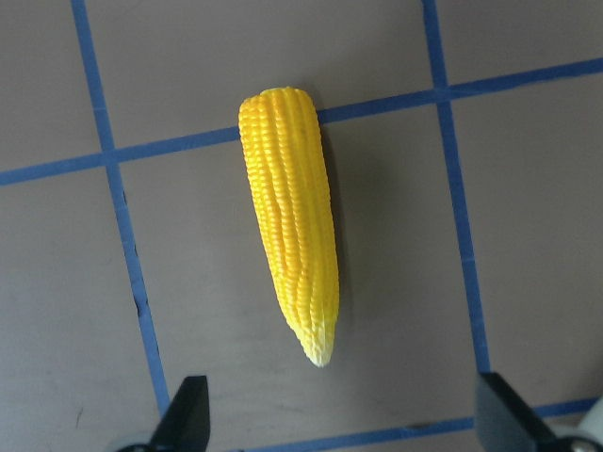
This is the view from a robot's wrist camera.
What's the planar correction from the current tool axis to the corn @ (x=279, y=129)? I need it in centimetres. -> Left: 2.8 cm / up: 10.6 cm.
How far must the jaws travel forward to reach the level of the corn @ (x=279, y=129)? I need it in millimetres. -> About 119 mm.
